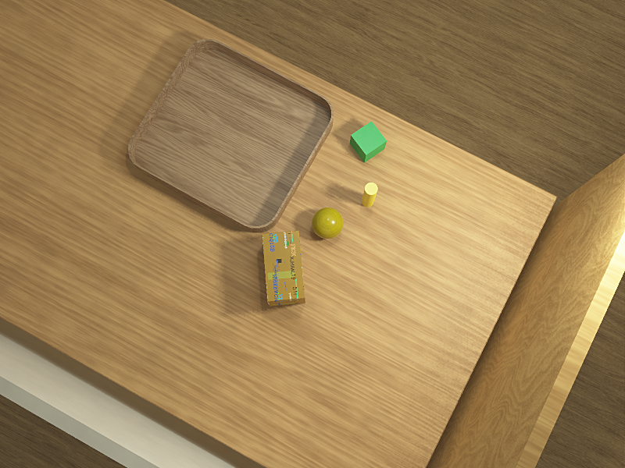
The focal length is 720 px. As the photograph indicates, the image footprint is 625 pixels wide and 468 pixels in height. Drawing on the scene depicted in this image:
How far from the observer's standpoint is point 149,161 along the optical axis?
135.0cm

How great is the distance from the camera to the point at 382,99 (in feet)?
6.954

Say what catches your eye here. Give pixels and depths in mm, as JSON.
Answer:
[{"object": "tray", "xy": [232, 135], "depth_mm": 1360}, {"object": "ball", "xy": [327, 223], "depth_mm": 1270}]

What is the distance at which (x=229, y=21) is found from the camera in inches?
85.51

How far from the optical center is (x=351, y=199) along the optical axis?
1.337 meters

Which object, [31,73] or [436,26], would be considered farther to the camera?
[436,26]

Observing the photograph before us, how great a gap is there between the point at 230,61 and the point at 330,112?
22.1 centimetres

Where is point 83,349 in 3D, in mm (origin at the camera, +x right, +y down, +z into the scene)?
(-404, 204, 1281)

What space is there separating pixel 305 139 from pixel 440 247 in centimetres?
32.0

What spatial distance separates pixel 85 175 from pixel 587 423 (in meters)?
1.432

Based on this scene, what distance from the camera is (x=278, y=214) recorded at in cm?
129.5

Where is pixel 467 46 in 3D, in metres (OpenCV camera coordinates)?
(0.461, -0.559, 2.154)

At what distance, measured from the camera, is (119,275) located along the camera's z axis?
130.8cm

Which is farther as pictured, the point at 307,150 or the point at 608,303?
the point at 307,150

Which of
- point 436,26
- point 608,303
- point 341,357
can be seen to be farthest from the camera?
point 436,26

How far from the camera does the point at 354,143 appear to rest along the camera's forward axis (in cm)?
132.7

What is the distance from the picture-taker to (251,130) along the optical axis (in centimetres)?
136.2

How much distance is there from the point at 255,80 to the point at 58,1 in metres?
0.426
